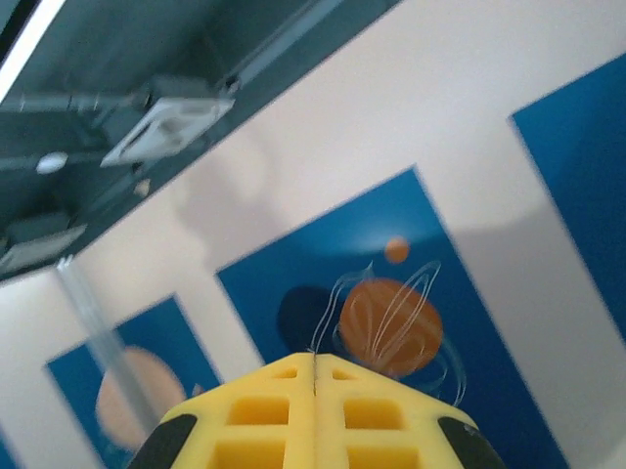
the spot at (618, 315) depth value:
45.4 cm
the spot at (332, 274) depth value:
60.9 cm
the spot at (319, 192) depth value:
58.2 cm
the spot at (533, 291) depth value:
48.8 cm
